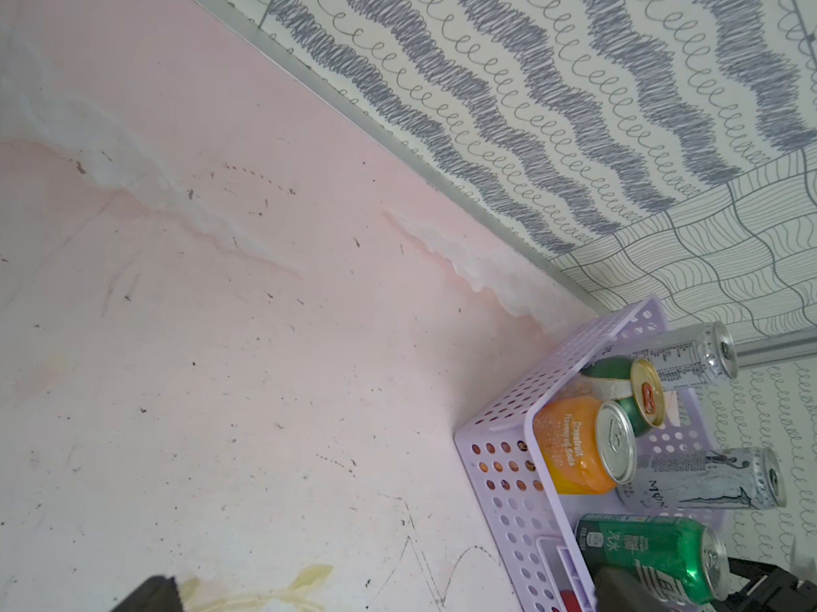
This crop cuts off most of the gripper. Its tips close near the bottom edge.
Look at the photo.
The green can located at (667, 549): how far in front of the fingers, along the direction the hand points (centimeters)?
That'd be 18.2 cm.
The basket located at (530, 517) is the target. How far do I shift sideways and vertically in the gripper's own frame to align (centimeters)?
The in-plane displacement from the gripper axis to the basket located at (530, 517) amounts to 11.1 cm to the right and 16.9 cm down.
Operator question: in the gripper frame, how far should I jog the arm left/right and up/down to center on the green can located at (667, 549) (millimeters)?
To center the green can located at (667, 549) on the tool axis, the gripper moves 226 mm to the right and 201 mm down.
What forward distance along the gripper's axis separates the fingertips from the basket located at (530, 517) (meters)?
Around 0.183 m to go.
